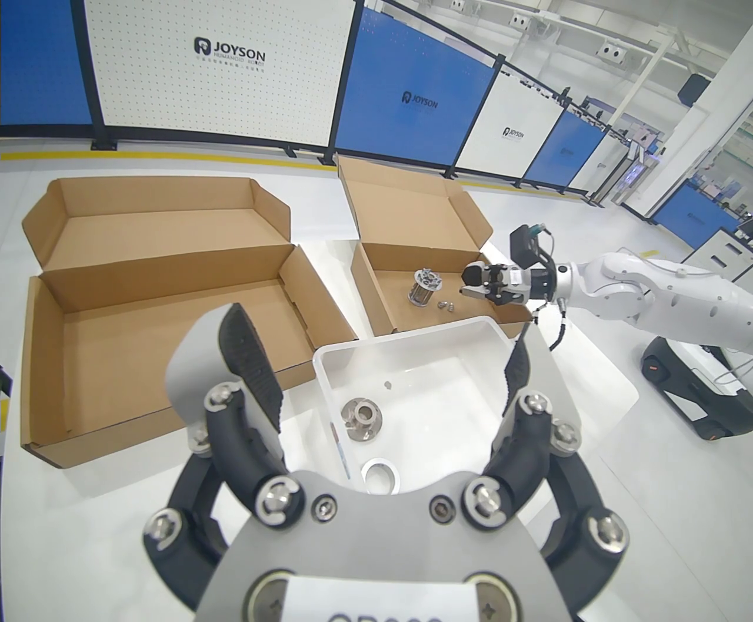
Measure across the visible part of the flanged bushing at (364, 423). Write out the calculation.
True span ≈ 5.8 cm
Edge pixels: (356, 398), (370, 441)
Span in pixels = √((370 − 356)² + (441 − 398)²) = 45 px
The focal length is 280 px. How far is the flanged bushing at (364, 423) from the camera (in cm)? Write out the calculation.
Depth = focal length × true span / span in pixels = 280 × 5.8 / 45 = 36.1 cm
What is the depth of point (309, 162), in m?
2.112
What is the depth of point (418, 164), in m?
2.453
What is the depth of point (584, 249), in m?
2.540
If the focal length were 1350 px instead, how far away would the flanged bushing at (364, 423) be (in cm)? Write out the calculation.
Depth = focal length × true span / span in pixels = 1350 × 5.8 / 45 = 174.0 cm
